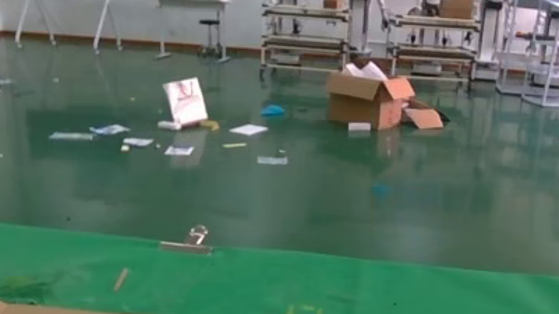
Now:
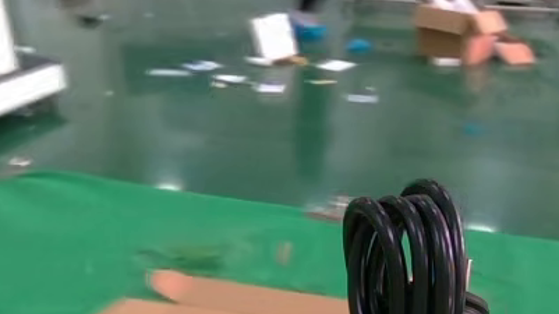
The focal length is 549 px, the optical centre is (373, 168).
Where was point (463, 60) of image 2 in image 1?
[374, 125]
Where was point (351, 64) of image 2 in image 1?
[264, 129]
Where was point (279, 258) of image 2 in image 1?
[113, 284]
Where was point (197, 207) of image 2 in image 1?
[37, 239]
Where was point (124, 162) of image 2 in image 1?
hidden
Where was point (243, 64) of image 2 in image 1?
[153, 128]
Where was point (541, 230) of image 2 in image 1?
hidden
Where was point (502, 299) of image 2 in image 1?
out of view
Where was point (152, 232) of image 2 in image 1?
out of view
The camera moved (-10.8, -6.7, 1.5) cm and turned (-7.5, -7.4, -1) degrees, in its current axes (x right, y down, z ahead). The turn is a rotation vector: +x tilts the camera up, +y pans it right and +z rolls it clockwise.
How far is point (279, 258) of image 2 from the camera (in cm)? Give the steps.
Match in image 1: (113, 284)
Lens distortion: small
Corrected for the turn = (113, 284) rotated by (7.5, 7.4, 1) degrees = (198, 203)
Disparity in x = 198 − 279 = -81 px
Pixels from centre = 198 − 373 = -175 px
Depth = (focal length × move right − pixels from centre × move ahead) / disparity = (549 × (-10.8) − (-175) × 1.5) / (-81) = (-5929.2 − (-262.5)) / (-81) = -5666.7 / (-81) = 70.0 cm
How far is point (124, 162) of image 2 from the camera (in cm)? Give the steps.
Match in image 1: hidden, so can't triangulate
Estimated depth ≈ 266.7 cm
